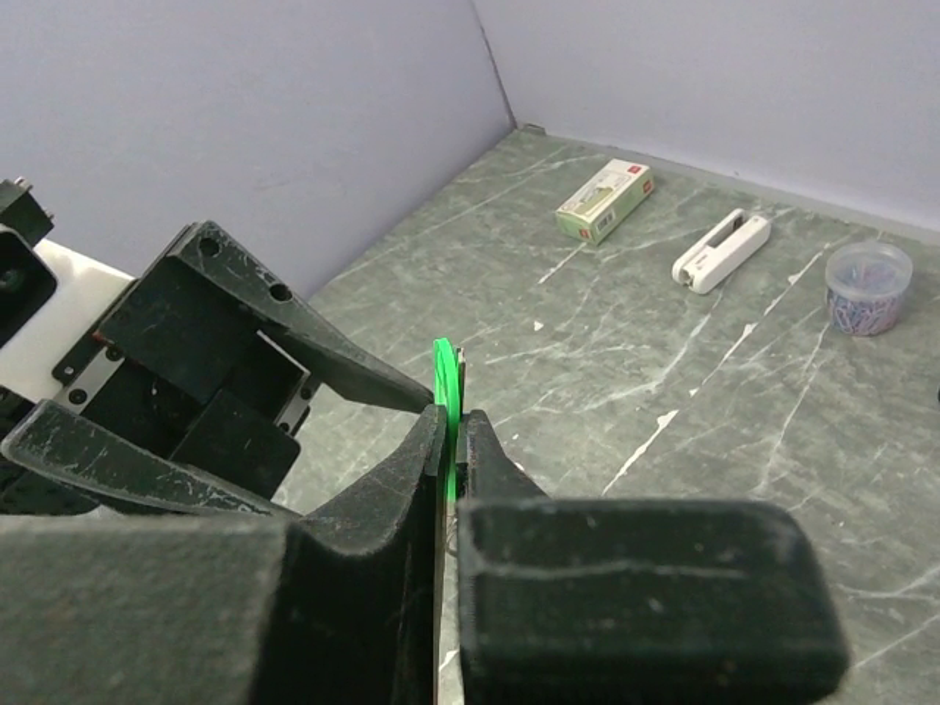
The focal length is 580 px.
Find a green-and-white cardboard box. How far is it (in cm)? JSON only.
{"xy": [589, 216], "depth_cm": 65.0}
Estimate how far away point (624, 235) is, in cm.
66.4
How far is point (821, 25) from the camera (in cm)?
49.0
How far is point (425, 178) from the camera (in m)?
0.871
